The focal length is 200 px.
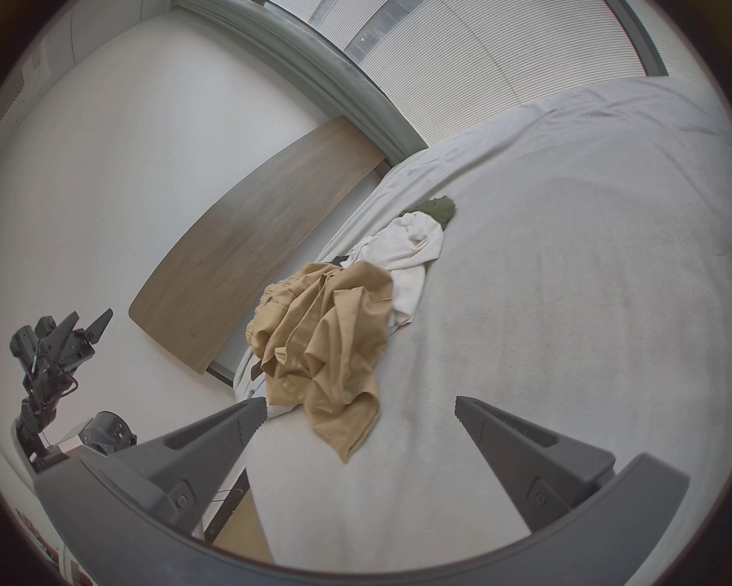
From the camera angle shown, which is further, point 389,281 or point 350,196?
point 350,196

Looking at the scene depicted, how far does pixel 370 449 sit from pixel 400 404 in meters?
0.056

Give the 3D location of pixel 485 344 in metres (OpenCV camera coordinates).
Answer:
(0.112, 0.047, 0.173)

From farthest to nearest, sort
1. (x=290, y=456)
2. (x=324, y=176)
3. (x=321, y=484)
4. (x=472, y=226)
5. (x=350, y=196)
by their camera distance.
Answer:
(x=350, y=196), (x=324, y=176), (x=472, y=226), (x=290, y=456), (x=321, y=484)

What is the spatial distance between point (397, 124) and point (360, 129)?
0.237 m

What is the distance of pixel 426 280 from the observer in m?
0.290

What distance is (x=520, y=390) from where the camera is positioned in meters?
0.126

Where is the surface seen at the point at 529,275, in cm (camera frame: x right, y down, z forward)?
(16.9, -1.9, 17.8)

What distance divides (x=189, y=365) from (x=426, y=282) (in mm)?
875

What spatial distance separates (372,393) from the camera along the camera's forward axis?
206mm

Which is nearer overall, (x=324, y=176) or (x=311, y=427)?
(x=311, y=427)

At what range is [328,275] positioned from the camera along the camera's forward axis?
264 mm

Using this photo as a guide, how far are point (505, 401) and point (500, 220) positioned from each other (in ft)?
0.786

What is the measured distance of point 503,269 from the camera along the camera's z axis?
8.14 inches

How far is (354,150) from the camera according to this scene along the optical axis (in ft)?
3.401

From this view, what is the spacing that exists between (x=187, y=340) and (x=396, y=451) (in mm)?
839

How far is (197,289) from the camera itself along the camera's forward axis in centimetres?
64.2

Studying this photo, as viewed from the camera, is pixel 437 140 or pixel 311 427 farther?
pixel 437 140

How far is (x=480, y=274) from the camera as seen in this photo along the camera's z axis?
0.227 meters

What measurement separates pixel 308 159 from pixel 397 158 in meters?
0.548

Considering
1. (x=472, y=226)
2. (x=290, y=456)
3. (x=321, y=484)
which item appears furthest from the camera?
(x=472, y=226)

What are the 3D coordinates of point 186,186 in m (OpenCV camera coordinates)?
(-0.778, -0.468, 0.645)

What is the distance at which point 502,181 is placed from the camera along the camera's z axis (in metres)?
0.305
